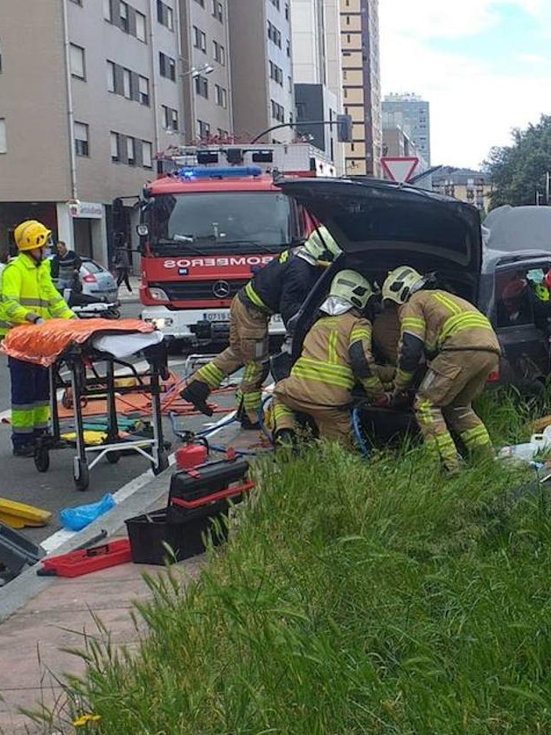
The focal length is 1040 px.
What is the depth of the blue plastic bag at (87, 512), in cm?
650.0
